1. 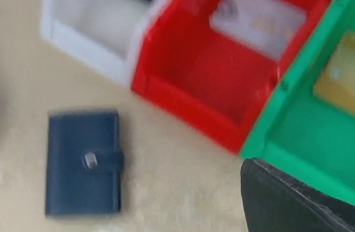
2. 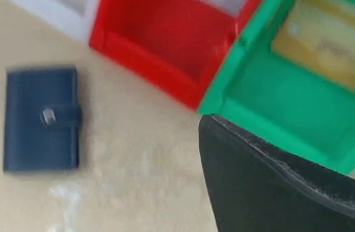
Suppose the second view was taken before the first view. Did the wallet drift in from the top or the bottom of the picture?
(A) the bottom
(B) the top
B

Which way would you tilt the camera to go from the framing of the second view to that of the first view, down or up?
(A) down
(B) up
B

